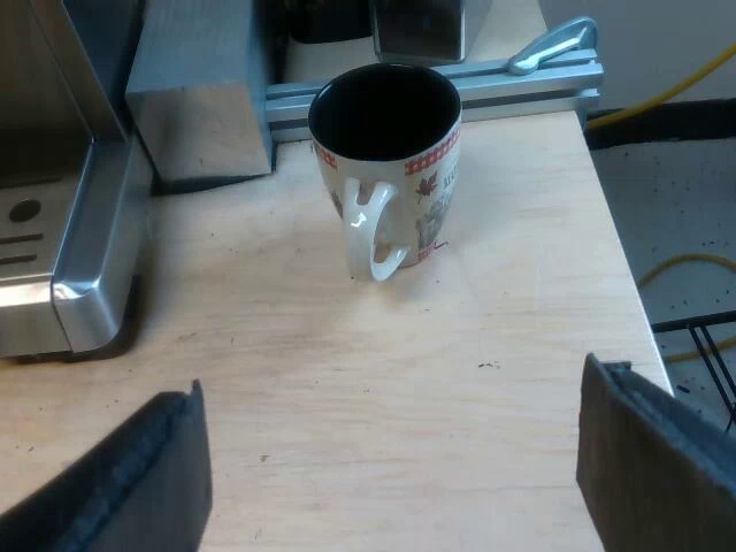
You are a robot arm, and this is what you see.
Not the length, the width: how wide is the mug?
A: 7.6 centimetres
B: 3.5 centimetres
A
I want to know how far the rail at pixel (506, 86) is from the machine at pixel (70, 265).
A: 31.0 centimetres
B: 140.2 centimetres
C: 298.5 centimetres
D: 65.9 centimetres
A
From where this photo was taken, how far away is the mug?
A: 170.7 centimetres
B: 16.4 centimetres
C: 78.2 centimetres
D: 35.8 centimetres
D
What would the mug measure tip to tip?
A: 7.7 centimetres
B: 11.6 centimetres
B
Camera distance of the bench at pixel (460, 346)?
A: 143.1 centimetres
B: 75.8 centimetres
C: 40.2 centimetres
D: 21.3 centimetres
C
